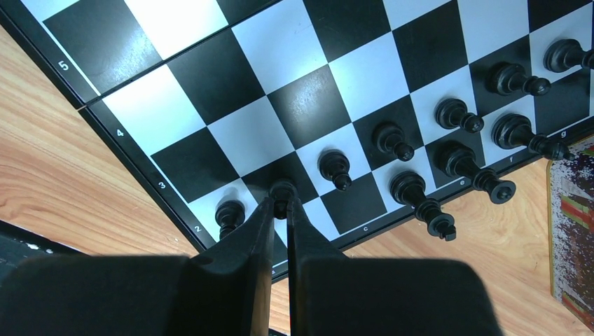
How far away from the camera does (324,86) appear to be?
14.0 cm

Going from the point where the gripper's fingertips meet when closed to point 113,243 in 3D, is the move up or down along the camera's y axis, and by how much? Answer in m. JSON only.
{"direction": "down", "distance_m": 0.027}

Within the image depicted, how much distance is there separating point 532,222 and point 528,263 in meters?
0.04

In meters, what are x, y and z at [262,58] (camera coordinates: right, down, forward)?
(-0.014, -0.047, 0.131)

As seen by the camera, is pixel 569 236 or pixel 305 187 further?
pixel 569 236

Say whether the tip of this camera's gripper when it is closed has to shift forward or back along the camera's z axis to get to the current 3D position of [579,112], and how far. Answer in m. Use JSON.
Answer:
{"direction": "forward", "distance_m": 0.019}

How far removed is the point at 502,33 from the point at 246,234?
0.15 meters

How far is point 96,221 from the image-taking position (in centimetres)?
17.2

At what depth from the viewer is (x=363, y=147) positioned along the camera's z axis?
15.7 centimetres

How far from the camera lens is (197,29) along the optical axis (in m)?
0.12

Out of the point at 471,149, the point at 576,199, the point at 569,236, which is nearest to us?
the point at 471,149

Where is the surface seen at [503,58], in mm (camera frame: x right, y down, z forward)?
(103, -53, 147)

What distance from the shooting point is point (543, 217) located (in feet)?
0.74

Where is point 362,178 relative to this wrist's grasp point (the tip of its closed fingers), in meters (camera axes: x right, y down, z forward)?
(0.043, -0.013, 0.016)

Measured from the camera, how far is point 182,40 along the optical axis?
124mm

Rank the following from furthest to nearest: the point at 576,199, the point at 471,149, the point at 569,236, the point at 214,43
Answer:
the point at 569,236
the point at 576,199
the point at 471,149
the point at 214,43

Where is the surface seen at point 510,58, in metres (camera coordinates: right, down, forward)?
(0.107, -0.053, 0.147)

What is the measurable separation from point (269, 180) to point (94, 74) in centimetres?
9.0

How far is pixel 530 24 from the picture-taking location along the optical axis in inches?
5.56

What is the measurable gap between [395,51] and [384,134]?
0.04 metres

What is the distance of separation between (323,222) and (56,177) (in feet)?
0.48

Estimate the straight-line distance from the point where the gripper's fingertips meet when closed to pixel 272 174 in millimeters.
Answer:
18

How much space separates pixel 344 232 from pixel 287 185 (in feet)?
0.17

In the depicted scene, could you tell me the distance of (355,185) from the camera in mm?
167

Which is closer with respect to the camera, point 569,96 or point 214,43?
point 214,43

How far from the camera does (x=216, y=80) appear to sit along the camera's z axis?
133 mm
